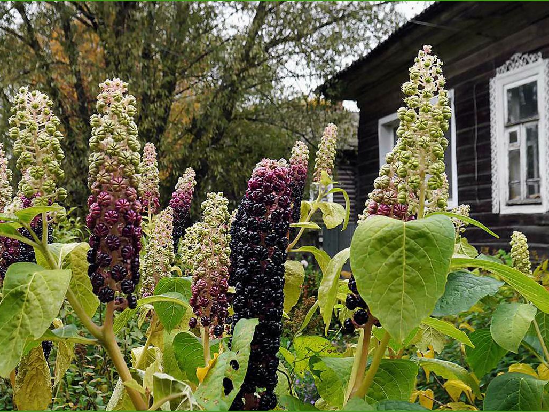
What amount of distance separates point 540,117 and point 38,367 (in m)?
6.40

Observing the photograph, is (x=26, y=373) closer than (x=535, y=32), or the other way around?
(x=26, y=373)

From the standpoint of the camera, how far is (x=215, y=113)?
9628 millimetres

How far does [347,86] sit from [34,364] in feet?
32.1

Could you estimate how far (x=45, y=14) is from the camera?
31.8ft

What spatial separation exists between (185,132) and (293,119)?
2.43 meters

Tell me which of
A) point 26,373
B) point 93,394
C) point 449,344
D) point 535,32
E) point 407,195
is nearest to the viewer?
point 407,195

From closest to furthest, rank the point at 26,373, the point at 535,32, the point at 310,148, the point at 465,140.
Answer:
the point at 26,373
the point at 535,32
the point at 465,140
the point at 310,148

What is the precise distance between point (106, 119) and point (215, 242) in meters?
0.27

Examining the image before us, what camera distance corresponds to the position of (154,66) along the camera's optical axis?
9.62 meters

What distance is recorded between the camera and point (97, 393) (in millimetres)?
2790

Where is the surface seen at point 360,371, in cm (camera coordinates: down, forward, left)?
(24, 75, -12)

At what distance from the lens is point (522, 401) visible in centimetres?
106

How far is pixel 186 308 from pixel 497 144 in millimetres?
6759

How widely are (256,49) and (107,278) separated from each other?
954 centimetres

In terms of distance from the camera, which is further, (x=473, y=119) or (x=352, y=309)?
(x=473, y=119)

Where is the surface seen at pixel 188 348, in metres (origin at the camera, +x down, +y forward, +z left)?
(0.23, 0.82, 0.14)

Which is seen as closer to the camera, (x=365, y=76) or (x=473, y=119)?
(x=473, y=119)

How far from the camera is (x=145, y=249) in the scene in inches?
51.8

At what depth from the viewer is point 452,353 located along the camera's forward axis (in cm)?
363

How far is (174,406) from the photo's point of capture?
734 millimetres

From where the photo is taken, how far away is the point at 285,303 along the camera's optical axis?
3.65 feet

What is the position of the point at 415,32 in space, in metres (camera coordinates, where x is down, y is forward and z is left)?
(-2.49, 7.36, -2.02)
